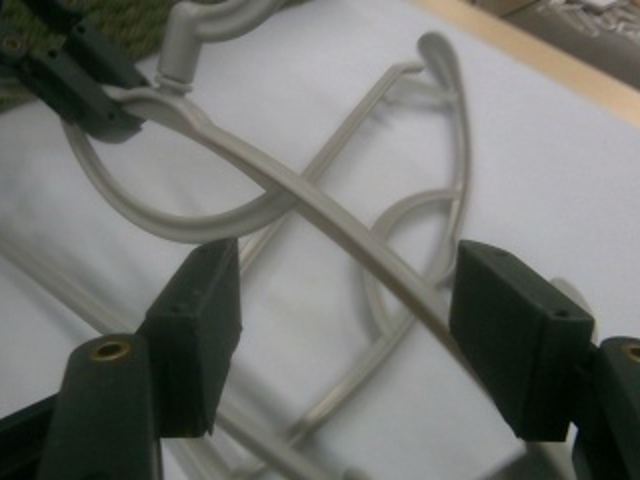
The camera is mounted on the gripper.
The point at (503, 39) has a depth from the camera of 18.2 in.
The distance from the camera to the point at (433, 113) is 13.7 in.
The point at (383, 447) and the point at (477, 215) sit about 6.3 in from each other.
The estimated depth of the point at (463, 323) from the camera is 3.8 in.
